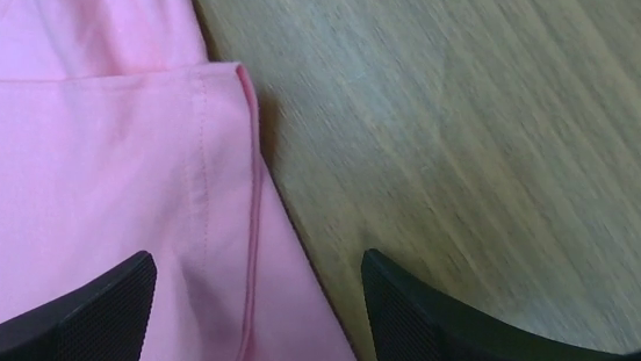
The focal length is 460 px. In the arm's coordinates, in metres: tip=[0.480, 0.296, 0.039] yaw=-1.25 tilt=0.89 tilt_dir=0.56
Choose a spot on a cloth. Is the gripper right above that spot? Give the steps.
Cloth: at (76, 137)
Spot straight below the gripper: (261, 259)
Error right in the picture ≈ -0.075 m
Error up in the picture ≈ 0.044 m
Picture right, in the arm's axes = (cos(yaw), sin(yaw)) = (cos(-1.25), sin(-1.25)) = (0.315, -0.949)
Picture up, in the arm's axes = (-sin(yaw), cos(yaw)) = (0.949, 0.315)
Move = error right × picture right + error up × picture up = -0.075 × (0.315, -0.949) + 0.044 × (0.949, 0.315) = (0.018, 0.085) m
Target = tip + move = (0.480, 0.296) + (0.018, 0.085) = (0.498, 0.381) m
Length of the move = √(0.018² + 0.085²) = 0.087 m
Lined up (within 0.02 m)? 0.087 ≥ 0.02, so no
